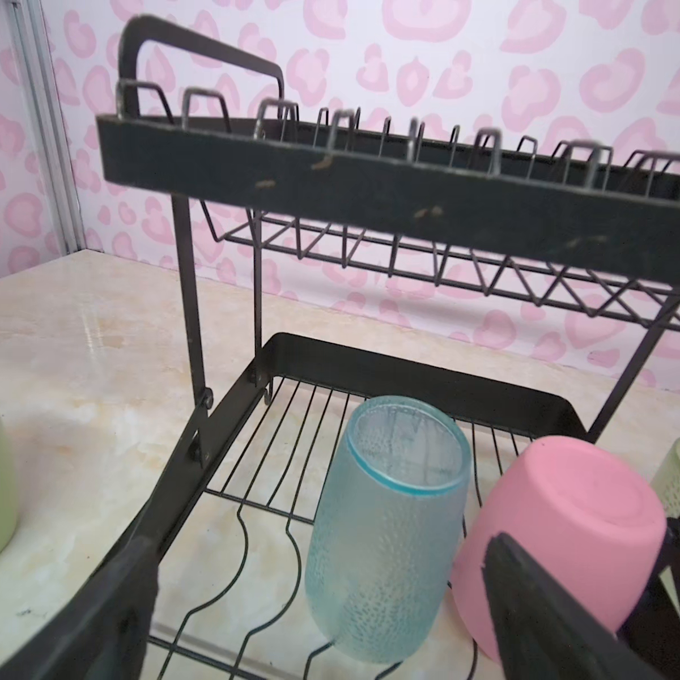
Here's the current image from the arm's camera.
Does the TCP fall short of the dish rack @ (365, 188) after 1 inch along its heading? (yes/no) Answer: Yes
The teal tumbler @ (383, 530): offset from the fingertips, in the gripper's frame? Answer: 1.2 inches right, 2.1 inches down, 2.0 inches forward
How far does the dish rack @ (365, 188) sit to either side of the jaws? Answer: 0.6 inches right
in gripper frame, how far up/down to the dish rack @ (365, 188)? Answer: 3.0 inches up
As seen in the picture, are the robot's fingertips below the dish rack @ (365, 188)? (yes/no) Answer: Yes
